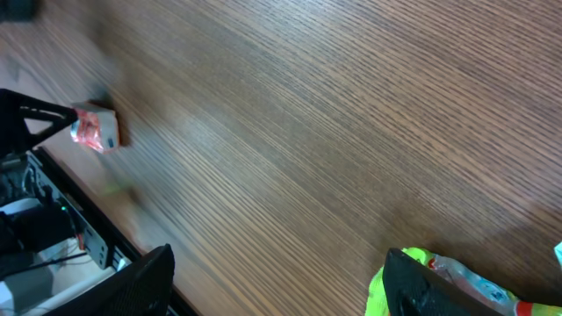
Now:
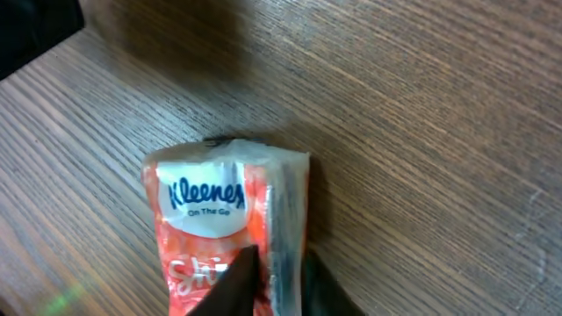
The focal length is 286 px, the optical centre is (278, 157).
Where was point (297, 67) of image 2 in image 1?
[175, 58]
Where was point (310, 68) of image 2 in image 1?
[178, 58]
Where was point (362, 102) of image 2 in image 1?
[192, 69]
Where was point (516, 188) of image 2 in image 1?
[229, 93]
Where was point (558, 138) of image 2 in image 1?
[233, 77]
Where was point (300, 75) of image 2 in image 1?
[176, 60]
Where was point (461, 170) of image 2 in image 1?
[217, 89]
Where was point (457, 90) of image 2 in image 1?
[212, 64]
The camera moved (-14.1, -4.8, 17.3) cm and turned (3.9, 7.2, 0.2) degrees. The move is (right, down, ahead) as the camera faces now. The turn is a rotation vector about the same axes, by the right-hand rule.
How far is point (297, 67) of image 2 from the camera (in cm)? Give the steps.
In image 1: (175, 58)
Lens distortion: small
Corrected for the turn = (175, 58) rotated by (-3.9, -7.2, -0.2) degrees = (135, 75)
Disparity in x = 135 - 297 = -162 px
Pixels from centre = 135 - 278 = -143 px
Depth = (focal length × move right - pixels from centre × move ahead) / disparity = (286 × (-14.1) - (-143) × 17.3) / (-162) = (-4032.6 - (-2473.9)) / (-162) = -1558.7 / (-162) = 9.6 cm
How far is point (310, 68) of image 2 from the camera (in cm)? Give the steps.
In image 1: (178, 58)
Lens distortion: small
Corrected for the turn = (178, 58) rotated by (-3.9, -7.2, -0.2) degrees = (138, 75)
Disparity in x = 138 - 310 = -172 px
Pixels from centre = 138 - 278 = -140 px
Depth = (focal length × move right - pixels from centre × move ahead) / disparity = (286 × (-14.1) - (-140) × 17.3) / (-172) = (-4032.6 - (-2422)) / (-172) = -1610.6 / (-172) = 9.4 cm
